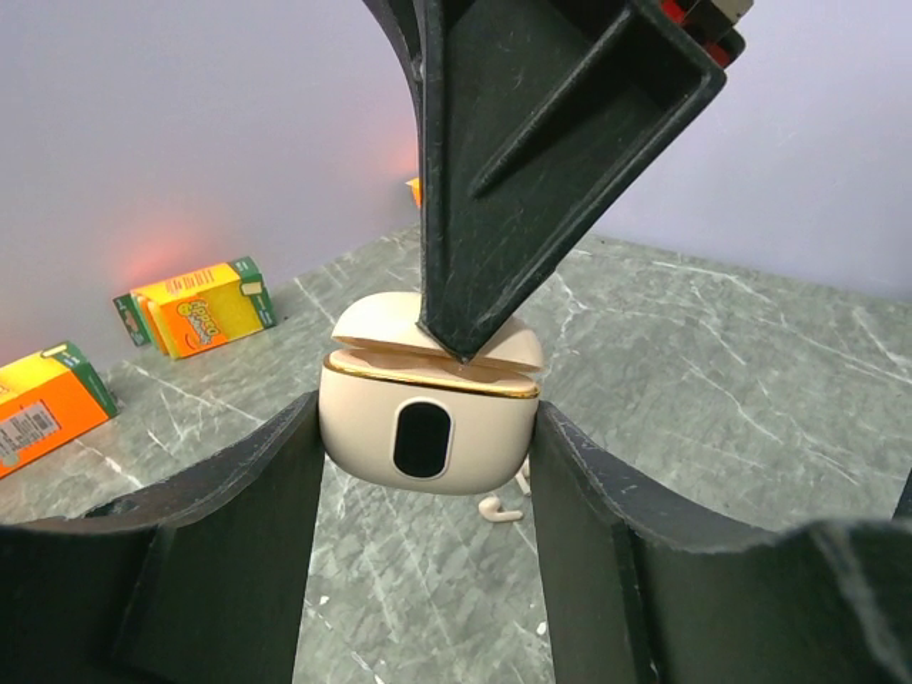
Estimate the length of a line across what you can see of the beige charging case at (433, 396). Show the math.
Real size ≈ 5.0 cm
Edge pixels: (323, 373), (533, 417)
Size in the image = √((533 - 323)² + (417 - 373)²) = 215 px
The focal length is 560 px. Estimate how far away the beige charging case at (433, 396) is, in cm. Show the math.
Distance from the camera = focal length · real size / size in the image = 560 · 5.0 / 215 = 13.0 cm
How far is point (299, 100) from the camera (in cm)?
71.2
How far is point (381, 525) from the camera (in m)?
0.413
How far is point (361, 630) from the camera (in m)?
0.346
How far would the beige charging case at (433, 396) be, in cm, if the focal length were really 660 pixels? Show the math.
Distance from the camera = focal length · real size / size in the image = 660 · 5.0 / 215 = 15.3 cm
